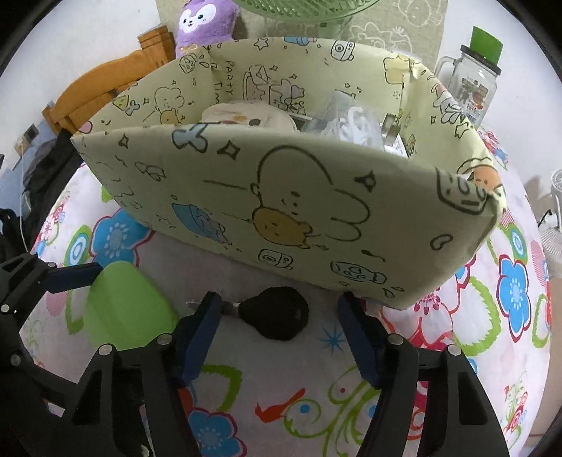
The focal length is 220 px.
Q: More than 10 centimeters between the camera and the cream cartoon-print box @ (281, 211)? Answer yes or no.
A: no
Q: More than 5.6 centimeters between the camera and the surface at (172, 236)? Answer yes or no.
A: yes
Q: More than 13 centimeters between the camera and the surface at (399, 274)? Answer yes or no.
A: no
Q: More than 20 centimeters between the camera and the surface at (166, 250)? Answer yes or no.
A: no
Q: More than 20 centimeters between the camera and the surface at (113, 324)? Answer yes or no.
A: no
